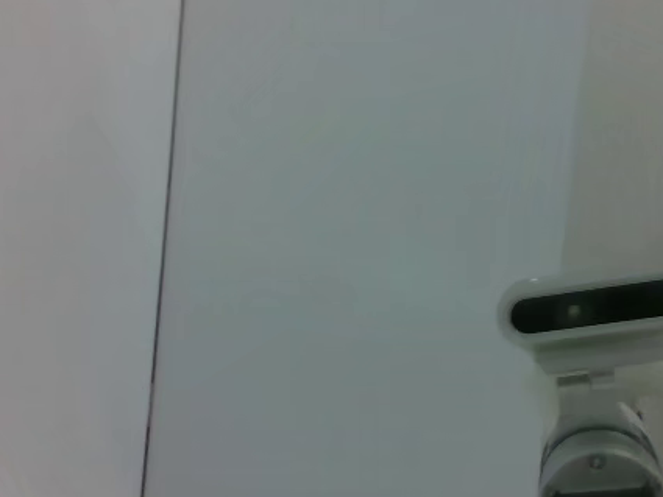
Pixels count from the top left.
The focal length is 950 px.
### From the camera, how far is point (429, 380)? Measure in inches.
36.9 in

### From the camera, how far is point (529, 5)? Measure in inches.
36.6 in

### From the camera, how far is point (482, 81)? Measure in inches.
36.9 in

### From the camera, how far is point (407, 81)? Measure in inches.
37.4 in

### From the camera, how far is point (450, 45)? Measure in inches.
37.1 in

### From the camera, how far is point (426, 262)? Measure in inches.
37.1 in

